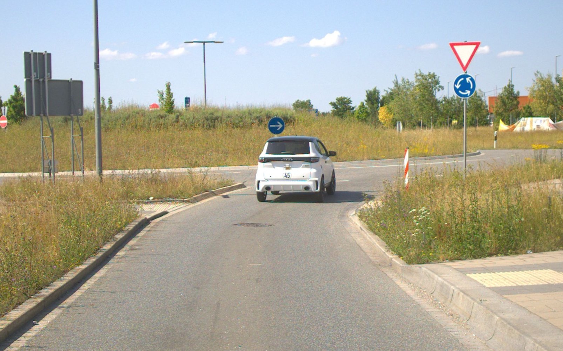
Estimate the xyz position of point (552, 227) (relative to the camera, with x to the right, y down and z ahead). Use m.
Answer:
(3.38, 0.65, 15.04)

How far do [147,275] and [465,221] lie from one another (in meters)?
3.95

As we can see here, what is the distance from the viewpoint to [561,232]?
14.8 meters

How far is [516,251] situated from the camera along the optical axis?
14.7m

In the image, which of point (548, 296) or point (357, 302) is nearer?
point (548, 296)

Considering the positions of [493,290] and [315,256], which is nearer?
[493,290]

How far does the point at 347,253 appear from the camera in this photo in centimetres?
1715

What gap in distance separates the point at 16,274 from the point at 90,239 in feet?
13.5

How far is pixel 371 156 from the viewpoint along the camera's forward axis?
136 feet

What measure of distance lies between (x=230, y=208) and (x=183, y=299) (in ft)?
43.1

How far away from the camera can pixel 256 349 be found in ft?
30.1

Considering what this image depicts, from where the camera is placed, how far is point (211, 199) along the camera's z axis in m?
27.7

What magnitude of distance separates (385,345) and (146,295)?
390 centimetres

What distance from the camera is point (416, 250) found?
1505 cm

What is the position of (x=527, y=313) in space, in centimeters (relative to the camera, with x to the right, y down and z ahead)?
(200, 112, 983)

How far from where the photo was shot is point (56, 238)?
46.1 feet

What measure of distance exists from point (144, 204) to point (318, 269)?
306 inches

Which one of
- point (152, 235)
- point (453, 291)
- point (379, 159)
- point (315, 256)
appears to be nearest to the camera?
point (453, 291)

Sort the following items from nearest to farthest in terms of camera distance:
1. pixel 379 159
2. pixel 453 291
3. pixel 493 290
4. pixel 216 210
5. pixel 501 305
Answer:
pixel 501 305 < pixel 493 290 < pixel 453 291 < pixel 216 210 < pixel 379 159

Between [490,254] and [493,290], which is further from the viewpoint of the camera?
[490,254]

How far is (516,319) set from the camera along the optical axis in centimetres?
959

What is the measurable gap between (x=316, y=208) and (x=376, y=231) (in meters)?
5.91

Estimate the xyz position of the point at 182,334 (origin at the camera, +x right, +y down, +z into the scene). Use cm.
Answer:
(-83, 131, 1002)
